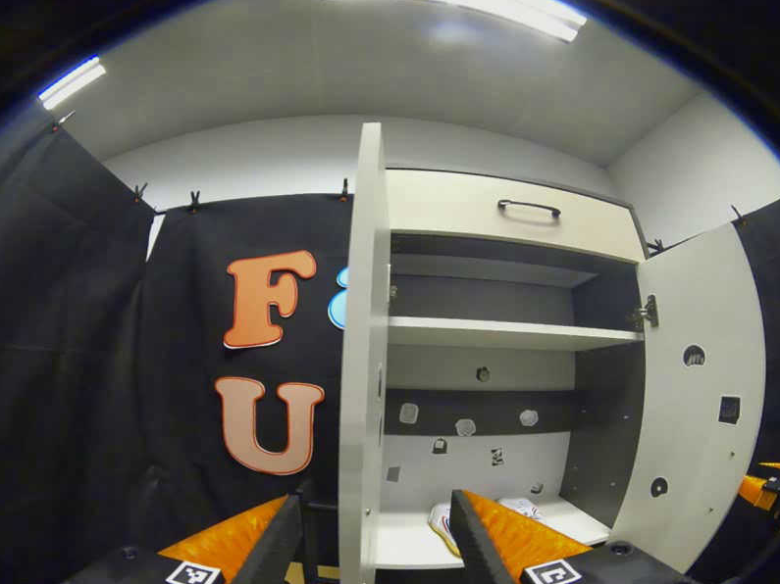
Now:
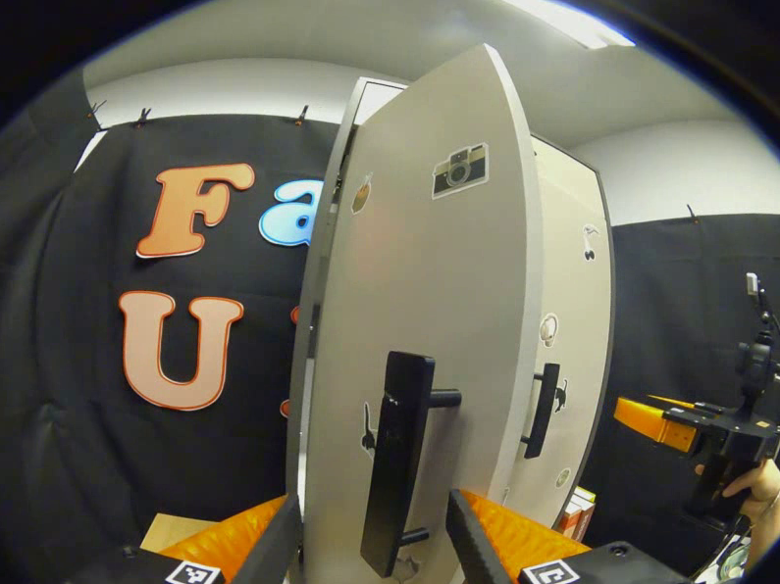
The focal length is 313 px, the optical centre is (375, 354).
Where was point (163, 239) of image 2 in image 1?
[245, 331]
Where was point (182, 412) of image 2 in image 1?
[277, 475]
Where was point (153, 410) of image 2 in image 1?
[251, 473]
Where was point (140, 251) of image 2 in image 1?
[227, 342]
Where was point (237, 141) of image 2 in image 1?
[292, 226]
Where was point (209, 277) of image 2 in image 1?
[291, 365]
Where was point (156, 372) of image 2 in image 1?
[252, 444]
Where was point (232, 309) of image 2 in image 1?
[314, 392]
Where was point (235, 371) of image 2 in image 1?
[320, 444]
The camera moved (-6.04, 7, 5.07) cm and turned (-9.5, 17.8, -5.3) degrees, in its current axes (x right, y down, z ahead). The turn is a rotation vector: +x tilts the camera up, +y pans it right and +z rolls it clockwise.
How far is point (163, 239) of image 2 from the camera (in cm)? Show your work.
In image 1: (245, 331)
Lens distortion: too large to triangulate
Depth ≈ 56.6 cm
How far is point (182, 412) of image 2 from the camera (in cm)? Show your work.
In image 1: (277, 475)
Lens distortion: too large to triangulate
Depth ≈ 63.1 cm
